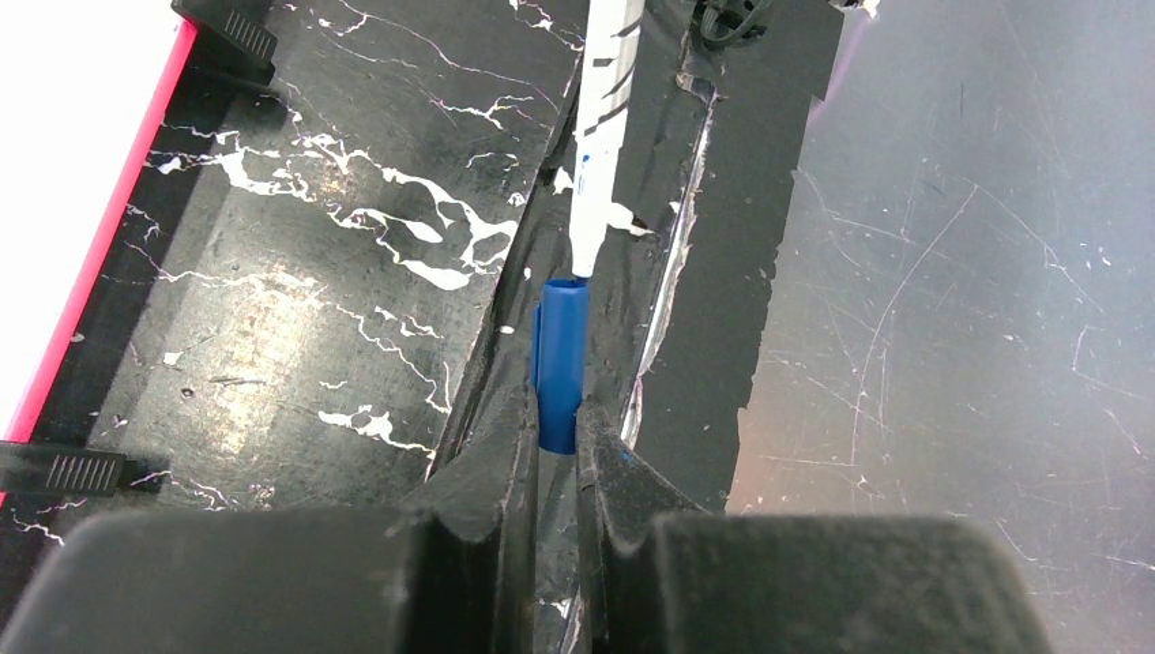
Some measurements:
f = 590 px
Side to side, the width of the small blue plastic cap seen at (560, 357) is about 0.5 in.
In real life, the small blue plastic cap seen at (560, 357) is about 1.6 in long.
